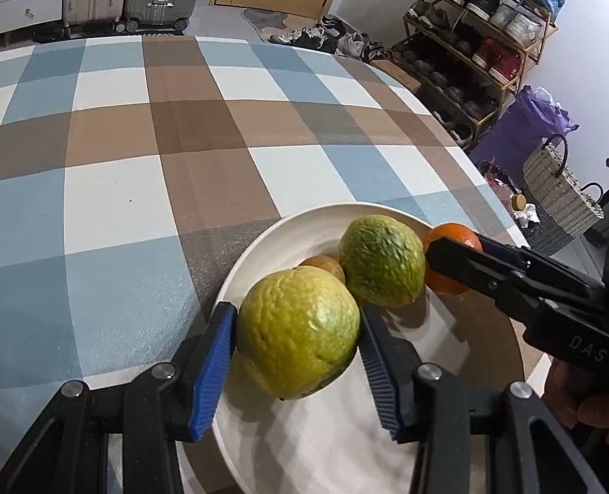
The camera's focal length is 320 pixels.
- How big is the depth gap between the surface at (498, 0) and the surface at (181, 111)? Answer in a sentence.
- The surface at (498, 0) is farther by 647mm.
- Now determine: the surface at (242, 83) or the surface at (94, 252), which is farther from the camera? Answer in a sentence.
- I think the surface at (242, 83).
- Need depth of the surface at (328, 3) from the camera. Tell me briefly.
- 1882mm.
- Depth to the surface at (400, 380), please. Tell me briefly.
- Approximately 78mm.
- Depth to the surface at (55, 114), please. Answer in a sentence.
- It's 170mm away.
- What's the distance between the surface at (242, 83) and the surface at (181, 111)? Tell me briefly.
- Straight line: 82mm.
